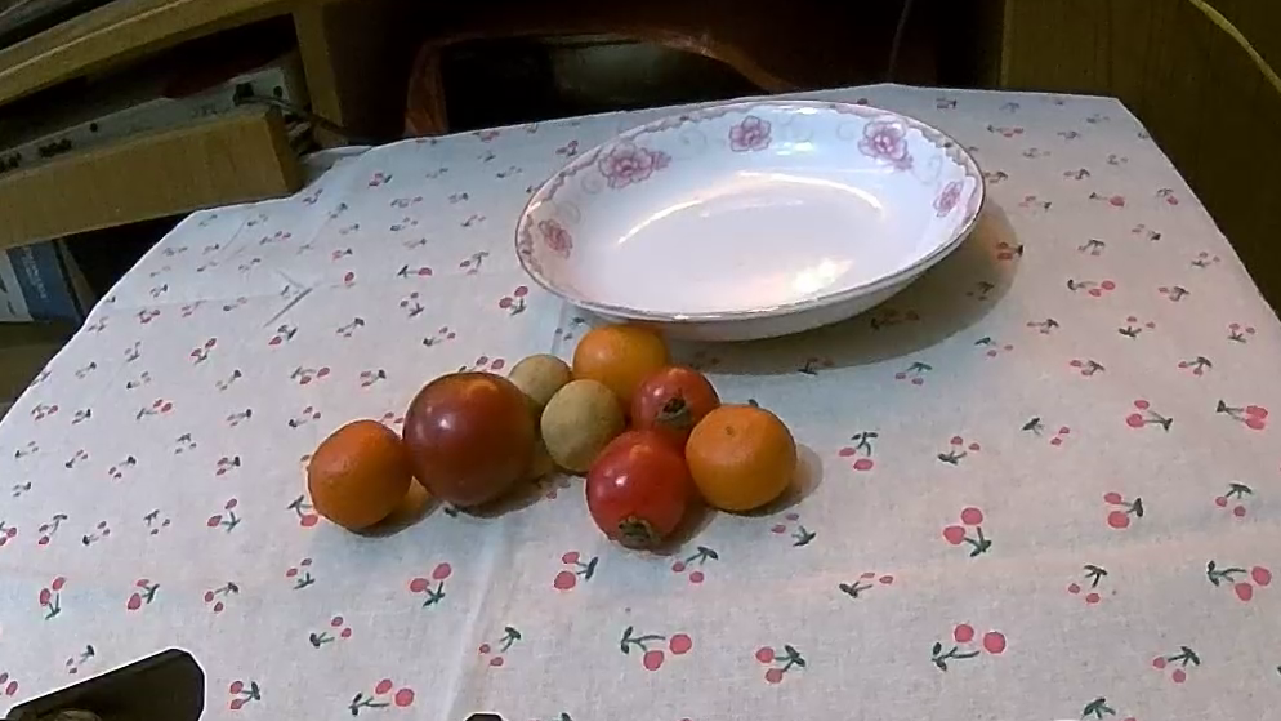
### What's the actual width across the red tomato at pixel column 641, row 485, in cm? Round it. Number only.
3

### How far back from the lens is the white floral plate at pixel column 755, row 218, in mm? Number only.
389

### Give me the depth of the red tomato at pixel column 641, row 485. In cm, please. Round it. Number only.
26

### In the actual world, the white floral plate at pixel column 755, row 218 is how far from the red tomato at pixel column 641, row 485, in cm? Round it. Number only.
17

